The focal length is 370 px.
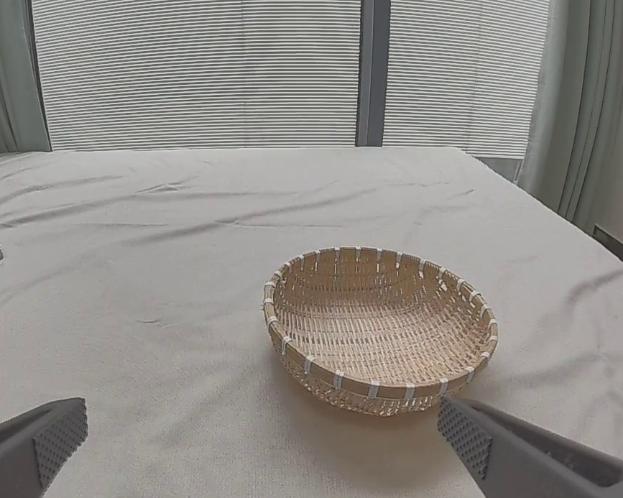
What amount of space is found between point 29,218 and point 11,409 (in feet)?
1.910

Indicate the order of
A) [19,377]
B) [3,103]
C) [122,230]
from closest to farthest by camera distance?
[19,377] → [122,230] → [3,103]

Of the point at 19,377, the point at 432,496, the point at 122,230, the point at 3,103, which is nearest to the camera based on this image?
the point at 432,496

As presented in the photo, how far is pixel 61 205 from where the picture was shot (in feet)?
2.645

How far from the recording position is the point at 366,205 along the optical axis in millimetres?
886

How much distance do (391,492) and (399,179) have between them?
34.92 inches

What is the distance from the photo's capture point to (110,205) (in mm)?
821

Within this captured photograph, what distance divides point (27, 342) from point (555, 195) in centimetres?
182.0

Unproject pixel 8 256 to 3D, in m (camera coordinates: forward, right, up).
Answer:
(0.597, -0.601, -0.025)

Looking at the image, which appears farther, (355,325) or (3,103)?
(3,103)

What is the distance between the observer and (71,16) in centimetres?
112.3

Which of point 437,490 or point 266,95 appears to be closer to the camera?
point 437,490

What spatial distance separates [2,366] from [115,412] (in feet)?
0.622

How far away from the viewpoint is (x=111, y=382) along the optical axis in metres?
0.395

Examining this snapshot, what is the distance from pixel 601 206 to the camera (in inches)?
55.97

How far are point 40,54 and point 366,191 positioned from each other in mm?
1430

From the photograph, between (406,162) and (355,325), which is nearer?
(355,325)

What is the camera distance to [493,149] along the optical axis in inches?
58.44

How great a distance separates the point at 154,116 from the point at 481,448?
1.555 m

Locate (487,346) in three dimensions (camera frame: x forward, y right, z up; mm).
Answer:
(369, 183, -101)

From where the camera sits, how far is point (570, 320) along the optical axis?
51.8 centimetres

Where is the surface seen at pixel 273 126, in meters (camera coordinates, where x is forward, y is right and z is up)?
(1.449, -0.149, 0.496)

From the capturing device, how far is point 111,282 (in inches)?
22.11
